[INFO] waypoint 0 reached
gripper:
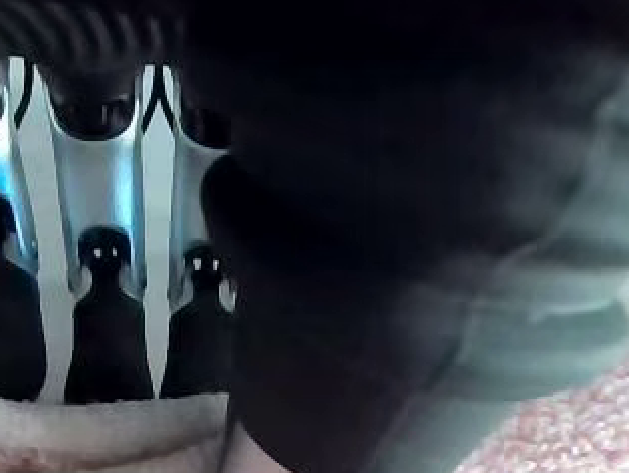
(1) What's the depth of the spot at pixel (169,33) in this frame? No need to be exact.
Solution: 3 inches
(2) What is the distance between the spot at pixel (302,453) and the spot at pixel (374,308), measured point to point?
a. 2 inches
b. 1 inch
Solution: b.
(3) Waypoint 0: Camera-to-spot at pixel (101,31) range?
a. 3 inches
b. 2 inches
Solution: a.
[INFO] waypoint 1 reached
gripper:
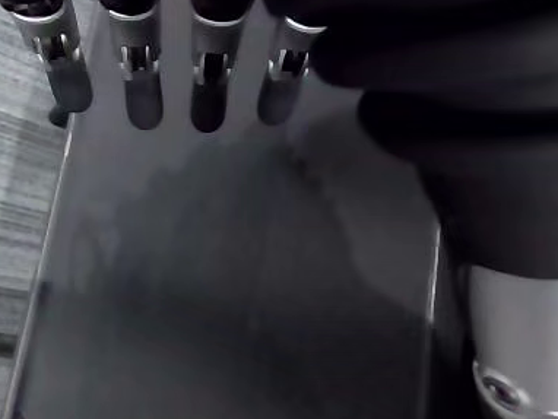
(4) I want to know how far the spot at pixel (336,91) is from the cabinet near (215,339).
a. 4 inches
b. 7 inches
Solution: a.
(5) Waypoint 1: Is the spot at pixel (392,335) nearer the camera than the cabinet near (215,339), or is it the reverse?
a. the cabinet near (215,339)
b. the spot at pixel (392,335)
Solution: b.
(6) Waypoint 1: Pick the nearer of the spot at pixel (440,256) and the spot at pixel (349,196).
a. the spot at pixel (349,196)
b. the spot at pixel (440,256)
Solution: b.
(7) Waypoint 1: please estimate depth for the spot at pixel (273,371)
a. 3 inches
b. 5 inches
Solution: b.
